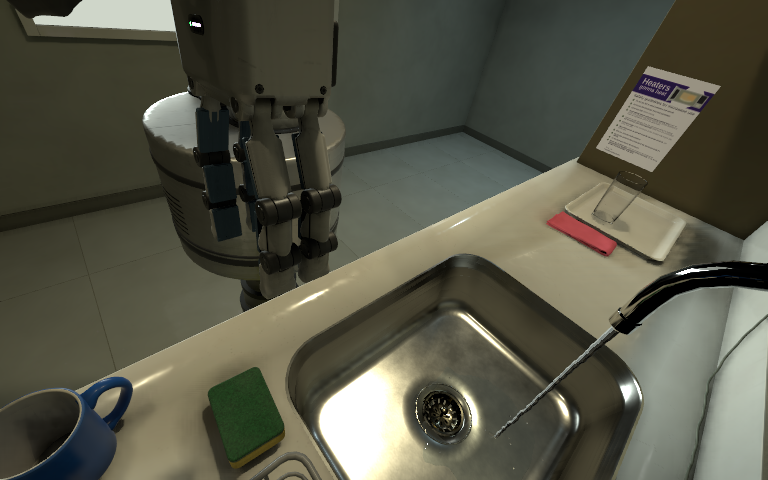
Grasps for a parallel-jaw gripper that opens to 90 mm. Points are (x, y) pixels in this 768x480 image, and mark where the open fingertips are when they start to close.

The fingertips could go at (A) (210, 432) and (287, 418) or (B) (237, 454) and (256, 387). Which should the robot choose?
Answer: A

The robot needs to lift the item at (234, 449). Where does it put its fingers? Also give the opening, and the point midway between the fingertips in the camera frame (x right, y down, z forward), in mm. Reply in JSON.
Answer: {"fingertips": [[210, 437], [280, 398]], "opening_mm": 86, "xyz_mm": [-174, 226, 400]}

